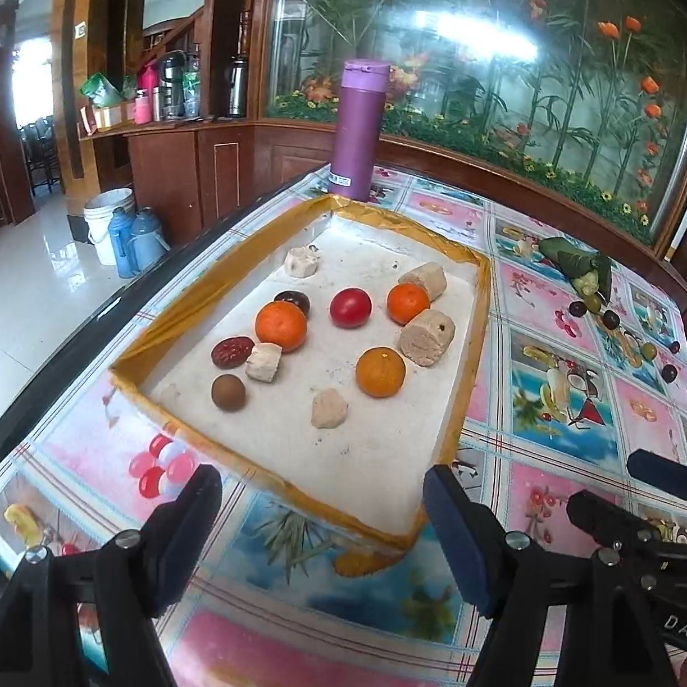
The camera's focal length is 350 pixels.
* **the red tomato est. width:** 33 millimeters
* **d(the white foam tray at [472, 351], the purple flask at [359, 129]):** 350 millimeters
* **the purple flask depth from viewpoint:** 372 millimeters
